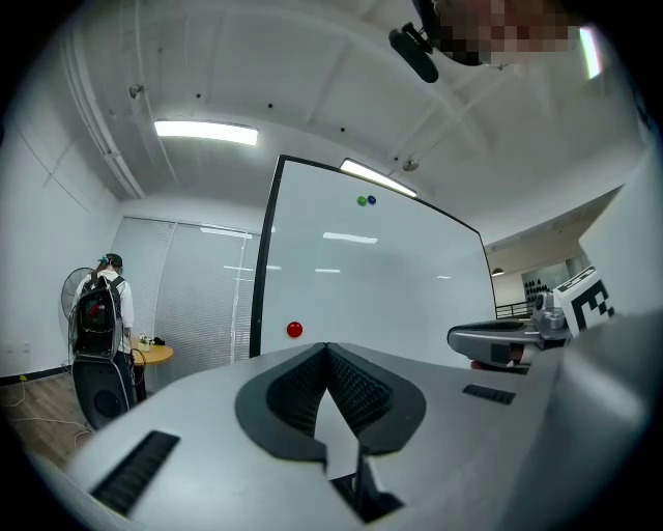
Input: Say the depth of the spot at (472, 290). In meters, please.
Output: 0.578
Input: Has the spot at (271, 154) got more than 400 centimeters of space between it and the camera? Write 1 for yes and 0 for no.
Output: 0
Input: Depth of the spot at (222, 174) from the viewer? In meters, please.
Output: 2.021
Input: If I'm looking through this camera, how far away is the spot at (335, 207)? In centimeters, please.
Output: 41.0
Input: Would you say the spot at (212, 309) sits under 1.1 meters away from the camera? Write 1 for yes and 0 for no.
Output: 0
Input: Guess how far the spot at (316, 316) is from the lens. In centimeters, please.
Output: 31.2
